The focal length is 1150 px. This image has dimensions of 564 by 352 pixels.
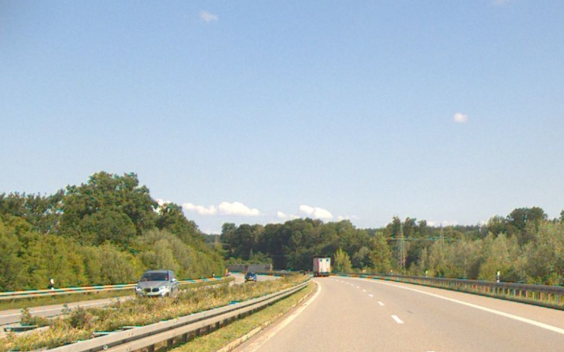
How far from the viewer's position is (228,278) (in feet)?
133

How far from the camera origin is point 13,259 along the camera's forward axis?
209 feet

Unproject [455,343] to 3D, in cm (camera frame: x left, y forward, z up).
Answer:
(-362, 2359, -333)

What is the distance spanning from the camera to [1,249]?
64366 millimetres

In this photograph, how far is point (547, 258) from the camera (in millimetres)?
72655

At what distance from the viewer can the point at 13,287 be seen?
6364 cm

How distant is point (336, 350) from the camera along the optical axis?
22.6 m

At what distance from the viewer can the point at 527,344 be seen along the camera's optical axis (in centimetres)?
2279

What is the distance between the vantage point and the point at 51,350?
43.4ft

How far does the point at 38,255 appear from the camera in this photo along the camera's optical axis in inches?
2766
